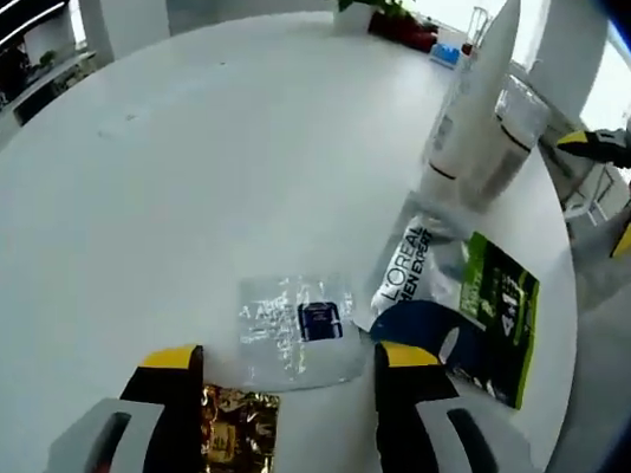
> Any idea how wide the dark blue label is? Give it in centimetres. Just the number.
2.3
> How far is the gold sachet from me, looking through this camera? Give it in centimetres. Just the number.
9.6
